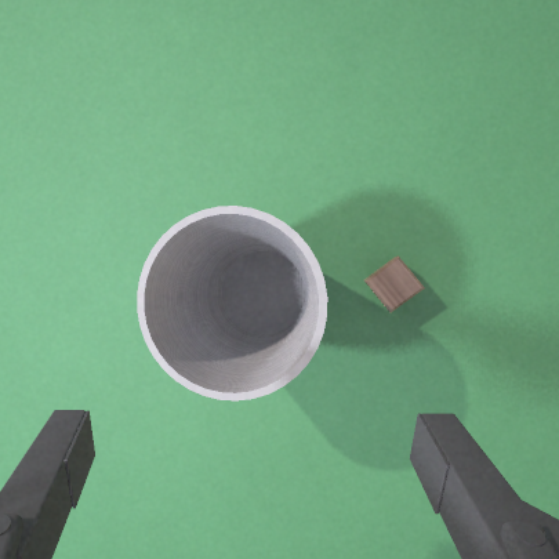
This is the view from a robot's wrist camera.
Must the jaws be moved left so they line up with the block? Answer yes or no.

no

How far must I translate sideways so my jaws align with the cup @ [232, 302]?

left: 5 millimetres

Please estimate how far the block lies ahead of the gripper tips along its pointing axis.

about 120 millimetres

Is the spot at [487, 331] less than 130 millimetres from where the fingers end? Answer yes or no.

no

Should the end effector go left or right so it's aligned with the spot at [220, 454]?

left

How much reach is still needed along the approach axis to get level with the cup @ [232, 302]?

about 147 millimetres

